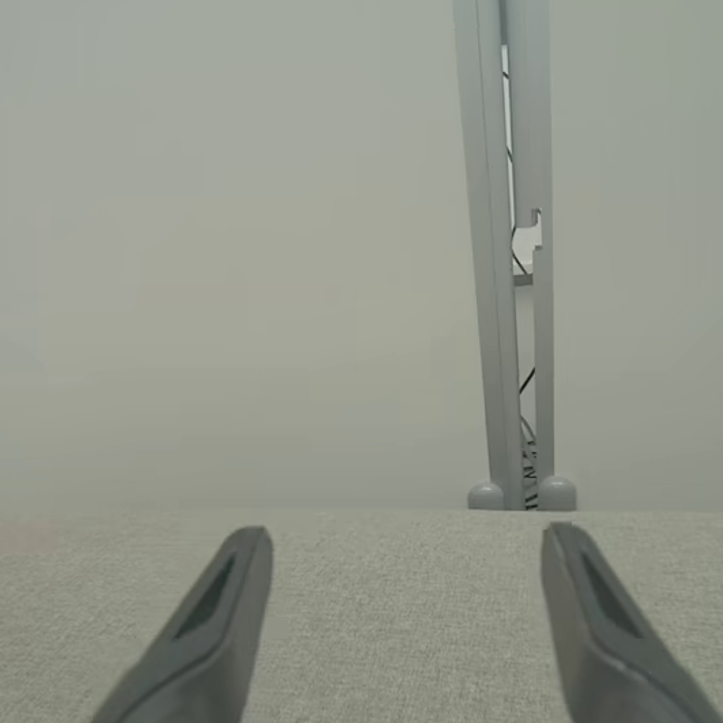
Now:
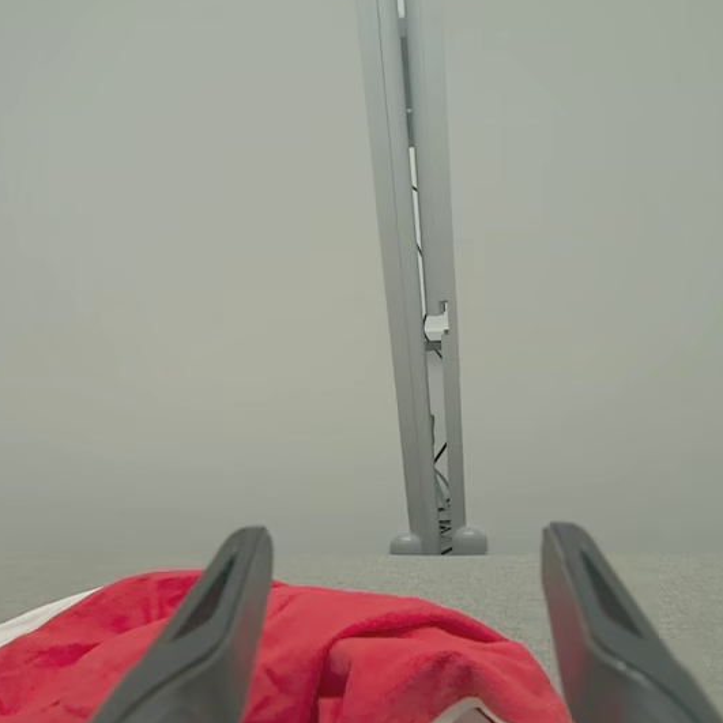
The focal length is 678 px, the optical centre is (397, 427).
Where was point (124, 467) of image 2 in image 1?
[179, 410]
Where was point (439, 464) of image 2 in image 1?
[524, 402]
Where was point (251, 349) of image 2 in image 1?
[312, 276]
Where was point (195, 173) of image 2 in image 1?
[246, 71]
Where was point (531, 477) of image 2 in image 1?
[632, 420]
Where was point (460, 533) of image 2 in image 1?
[547, 482]
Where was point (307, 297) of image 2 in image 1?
[375, 214]
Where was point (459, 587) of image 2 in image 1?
hidden
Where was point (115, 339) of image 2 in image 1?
[164, 269]
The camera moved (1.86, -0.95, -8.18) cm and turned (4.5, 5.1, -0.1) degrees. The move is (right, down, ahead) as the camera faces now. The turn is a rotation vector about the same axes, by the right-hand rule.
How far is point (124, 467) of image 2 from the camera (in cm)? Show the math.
In image 1: (179, 410)
Lens distortion: small
Without the rotation = (179, 410) rotated by (-4.5, -5.1, 0.1) degrees = (110, 463)
Disparity in x = 110 - 124 = -14 px
Pixels from centre = 110 - 397 = -287 px
Depth = (focal length * move right - pixels from centre * move ahead) / disparity = (678 * 1.86 - (-287) * (-8.18)) / (-14) = (1261.08 - 2347.66) / (-14) = -1086.58 / (-14) = 77.6 cm
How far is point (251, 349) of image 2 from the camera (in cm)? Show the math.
In image 1: (312, 276)
Lens distortion: small
Without the rotation = (312, 276) rotated by (-4.5, -5.1, 0.1) degrees = (252, 329)
Disparity in y = 329 - 349 = -20 px
Pixels from centre = 329 - 427 = -98 px
Depth = (focal length * move down - pixels from centre * move ahead) / disparity = (678 * (-0.95) - (-98) * (-8.18)) / (-20) = (-644.1 - 801.64) / (-20) = -1445.74 / (-20) = 72.3 cm
